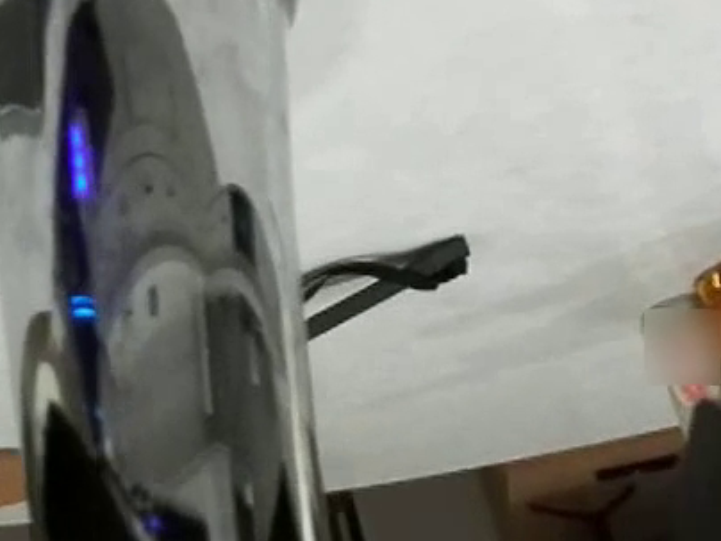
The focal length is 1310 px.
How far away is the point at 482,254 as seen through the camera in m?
0.995

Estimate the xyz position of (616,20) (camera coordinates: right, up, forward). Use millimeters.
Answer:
(126, 128, 721)

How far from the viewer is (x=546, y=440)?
1664mm

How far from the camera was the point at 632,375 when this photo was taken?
1447mm

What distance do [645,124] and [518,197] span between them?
3.82 inches

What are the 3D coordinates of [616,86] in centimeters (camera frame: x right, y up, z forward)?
(13.9, 10.4, 79.3)

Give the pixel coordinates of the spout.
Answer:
[157, 193]

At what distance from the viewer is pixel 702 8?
73.4cm

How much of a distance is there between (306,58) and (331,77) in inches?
1.13

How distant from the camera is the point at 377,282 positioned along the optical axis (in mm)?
946

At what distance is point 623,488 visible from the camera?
15.916 ft

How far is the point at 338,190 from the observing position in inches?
32.61

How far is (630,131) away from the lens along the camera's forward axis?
85.7cm
